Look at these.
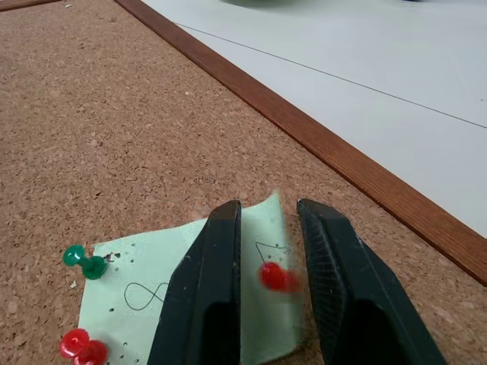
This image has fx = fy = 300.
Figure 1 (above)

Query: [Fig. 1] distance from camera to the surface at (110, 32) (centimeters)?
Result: About 21.5 cm.
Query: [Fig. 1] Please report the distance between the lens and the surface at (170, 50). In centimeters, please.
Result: Its depth is about 19.9 cm.
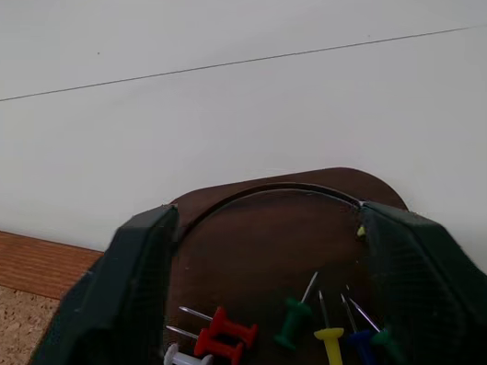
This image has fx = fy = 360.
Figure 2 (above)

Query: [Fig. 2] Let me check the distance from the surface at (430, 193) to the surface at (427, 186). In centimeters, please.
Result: About 0.3 cm apart.
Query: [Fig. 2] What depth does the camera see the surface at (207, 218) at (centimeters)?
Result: Close to 13.1 cm.
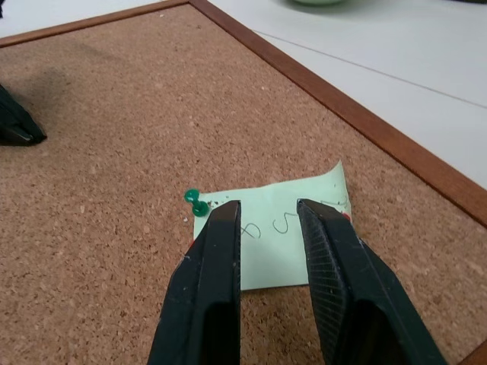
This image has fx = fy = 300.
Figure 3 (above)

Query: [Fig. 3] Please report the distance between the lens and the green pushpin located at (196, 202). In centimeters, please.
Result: Maybe 12.9 cm.
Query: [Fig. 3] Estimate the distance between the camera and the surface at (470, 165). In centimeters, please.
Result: 16.4 cm from the camera.
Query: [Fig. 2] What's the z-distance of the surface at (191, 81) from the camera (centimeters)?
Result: The camera is 19.4 cm from the surface at (191, 81).
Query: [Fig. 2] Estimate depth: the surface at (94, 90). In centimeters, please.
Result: It's about 19.8 cm away.
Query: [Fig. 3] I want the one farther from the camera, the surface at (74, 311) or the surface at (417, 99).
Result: That's the surface at (417, 99).
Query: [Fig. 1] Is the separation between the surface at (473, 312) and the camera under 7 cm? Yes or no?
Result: no
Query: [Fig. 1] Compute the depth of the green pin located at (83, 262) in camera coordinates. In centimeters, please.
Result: About 9.0 cm.
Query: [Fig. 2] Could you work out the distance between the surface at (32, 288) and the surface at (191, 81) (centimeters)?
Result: Looks like 12.5 cm.
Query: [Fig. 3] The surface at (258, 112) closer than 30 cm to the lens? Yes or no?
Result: yes
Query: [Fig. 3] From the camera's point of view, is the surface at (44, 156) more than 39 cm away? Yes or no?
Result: no
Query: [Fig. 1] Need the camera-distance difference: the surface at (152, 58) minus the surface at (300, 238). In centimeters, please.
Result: Depth difference is 8.3 cm.
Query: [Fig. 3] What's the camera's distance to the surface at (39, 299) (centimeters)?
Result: 11.2 cm, roughly.
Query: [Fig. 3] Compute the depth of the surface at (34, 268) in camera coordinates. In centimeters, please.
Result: 12.1 cm from the camera.
